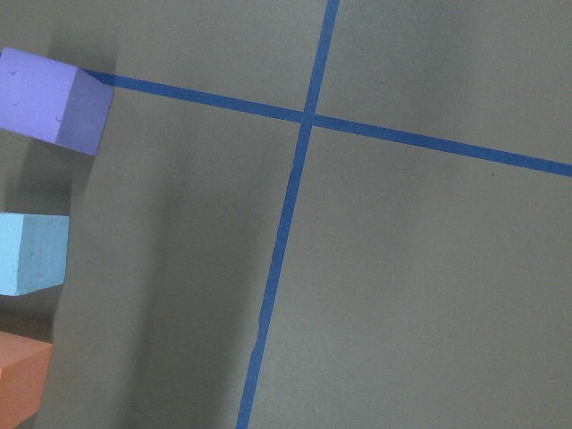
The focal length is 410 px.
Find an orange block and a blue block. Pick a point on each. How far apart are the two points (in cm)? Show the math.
Orange block: pixel (22, 374), depth ≈ 32.8 cm
Blue block: pixel (31, 254), depth ≈ 32.2 cm
Difference across the image ≈ 9.7 cm
Depth difference = 32.8 - 32.2 = 0.6 cm
Straight-line distance = √(difference across the image² + depth difference²) = √(9.7² + 0.6²) = 9.7 cm
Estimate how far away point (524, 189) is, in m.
0.354
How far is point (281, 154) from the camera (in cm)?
36.2
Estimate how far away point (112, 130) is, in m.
0.369
